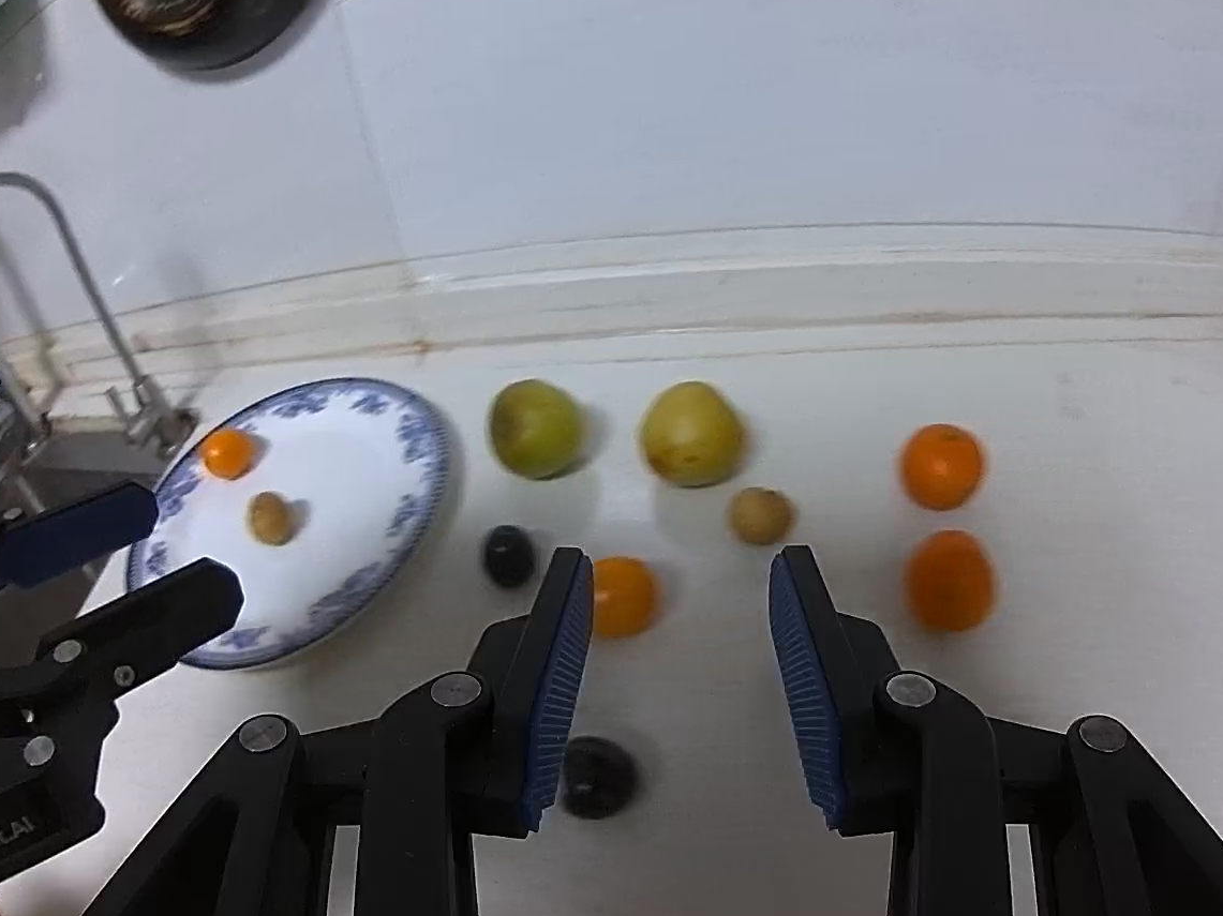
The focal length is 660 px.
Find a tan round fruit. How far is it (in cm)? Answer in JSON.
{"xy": [691, 431], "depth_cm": 29.0}
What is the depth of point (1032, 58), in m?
0.31
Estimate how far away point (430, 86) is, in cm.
33.7
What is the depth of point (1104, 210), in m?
0.36
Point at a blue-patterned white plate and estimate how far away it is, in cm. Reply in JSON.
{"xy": [358, 455], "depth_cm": 34.6}
